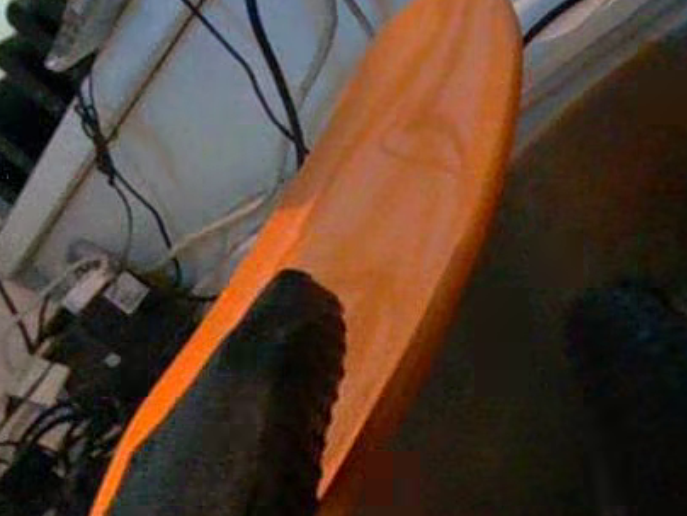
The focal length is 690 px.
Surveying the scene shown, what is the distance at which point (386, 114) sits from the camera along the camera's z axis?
0.744 feet

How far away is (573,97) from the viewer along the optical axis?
35.2 centimetres

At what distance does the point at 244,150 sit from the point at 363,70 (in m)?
0.329

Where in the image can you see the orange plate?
(388, 193)

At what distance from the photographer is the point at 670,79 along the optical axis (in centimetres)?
32.3

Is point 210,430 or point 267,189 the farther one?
point 267,189

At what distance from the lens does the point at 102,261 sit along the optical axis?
774 mm

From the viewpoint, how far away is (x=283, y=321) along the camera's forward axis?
86 millimetres

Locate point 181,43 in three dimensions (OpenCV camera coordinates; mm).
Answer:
(-126, -167, 545)

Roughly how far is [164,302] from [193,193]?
15.1 centimetres

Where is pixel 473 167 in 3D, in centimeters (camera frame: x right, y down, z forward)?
(2.5, -1.7, 12.9)

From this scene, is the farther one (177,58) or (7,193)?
(7,193)

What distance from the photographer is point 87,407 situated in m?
0.716

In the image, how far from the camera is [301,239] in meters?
0.274

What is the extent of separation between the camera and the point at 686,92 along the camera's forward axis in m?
0.323

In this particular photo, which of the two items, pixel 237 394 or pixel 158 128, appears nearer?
pixel 237 394

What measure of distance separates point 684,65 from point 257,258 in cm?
22.6

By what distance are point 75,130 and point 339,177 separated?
0.462 m
